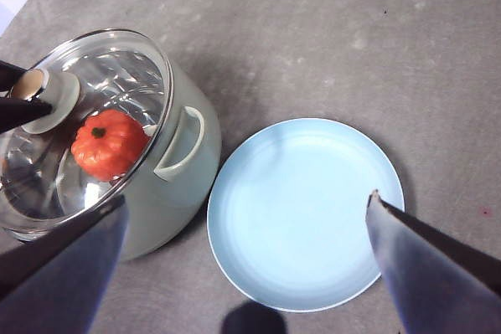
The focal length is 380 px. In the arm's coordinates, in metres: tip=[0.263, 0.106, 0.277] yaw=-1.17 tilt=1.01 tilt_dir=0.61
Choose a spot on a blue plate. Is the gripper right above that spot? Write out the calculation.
Blue plate: pixel (305, 212)
Where the gripper would land: (336, 322)
Offset right in the picture ≈ -0.019 m
Offset up in the picture ≈ 0.102 m
Picture right, in the arm's axes = (cos(yaw), sin(yaw)) = (cos(-1.17), sin(-1.17)) = (0.390, -0.921)
Picture up, in the arm's axes = (-sin(yaw), cos(yaw)) = (0.921, 0.390)
Move = offset right · picture right + offset up · picture up = -0.019 · (0.390, -0.921) + 0.102 · (0.921, 0.390) = (0.087, 0.057) m
Target = tip + move = (0.263, 0.106) + (0.087, 0.057) = (0.350, 0.163) m
Distance to move = √(0.087² + 0.057²) = 0.104 m
Lined up (within 0.02 m)? 0.104 ≥ 0.02, so no
